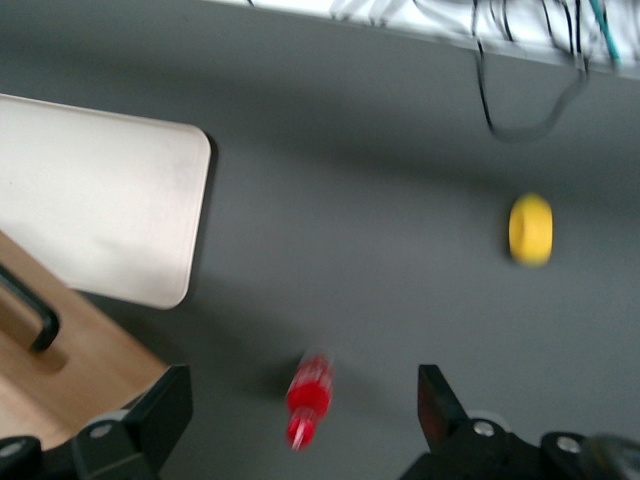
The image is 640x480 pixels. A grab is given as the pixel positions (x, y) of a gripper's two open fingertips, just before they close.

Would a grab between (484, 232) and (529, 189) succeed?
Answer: No

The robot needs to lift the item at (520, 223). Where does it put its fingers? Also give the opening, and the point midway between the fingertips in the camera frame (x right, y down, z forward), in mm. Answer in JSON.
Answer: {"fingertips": [[494, 235], [559, 226]], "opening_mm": 89, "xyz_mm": [279, -14, 527]}

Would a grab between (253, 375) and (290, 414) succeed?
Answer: No

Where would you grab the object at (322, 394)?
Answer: [[283, 407], [328, 420]]

